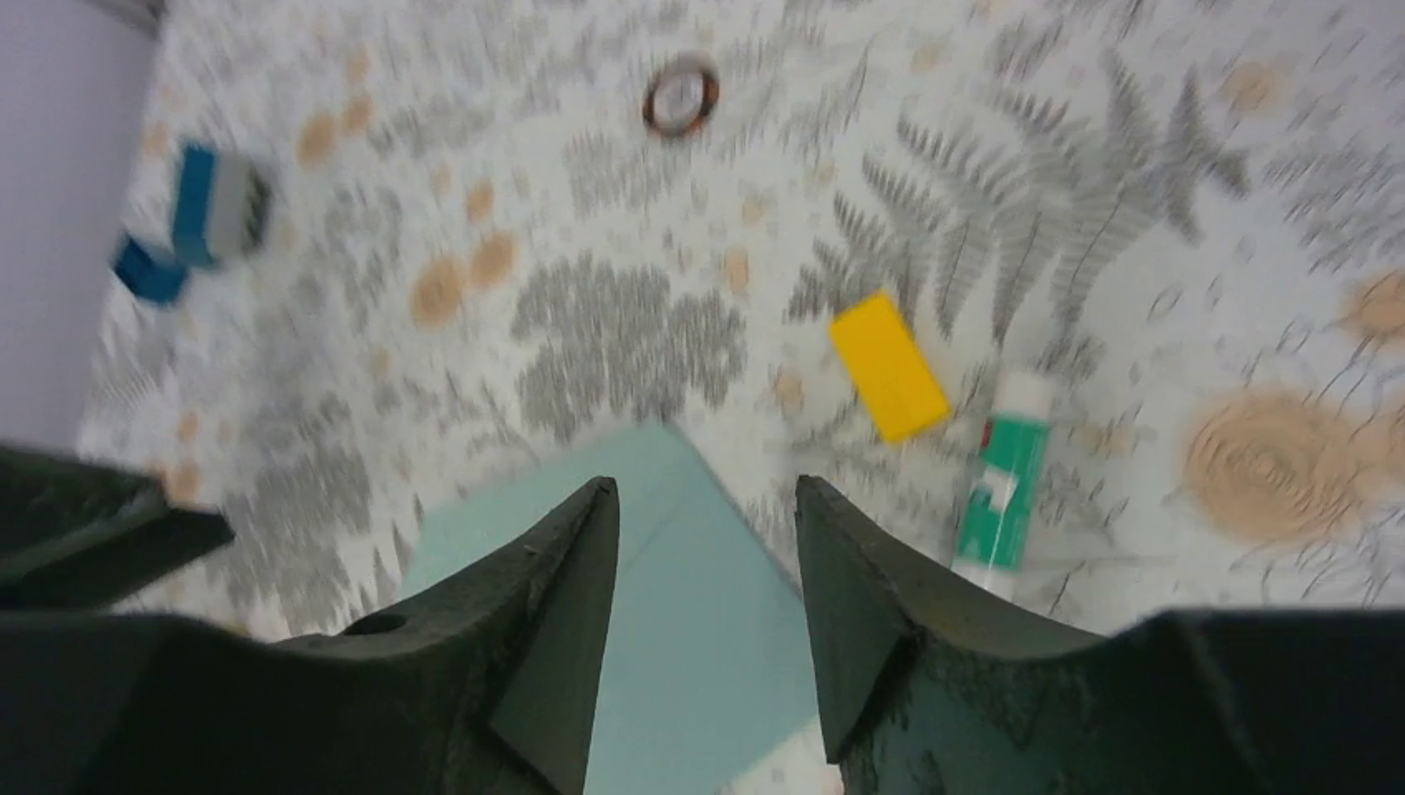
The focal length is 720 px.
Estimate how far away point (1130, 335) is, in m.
0.229
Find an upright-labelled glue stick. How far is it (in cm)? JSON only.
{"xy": [1016, 429], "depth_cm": 21.5}
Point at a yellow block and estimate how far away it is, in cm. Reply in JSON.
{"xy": [900, 390], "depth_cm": 24.7}
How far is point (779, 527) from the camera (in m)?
0.271
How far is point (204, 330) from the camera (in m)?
0.489
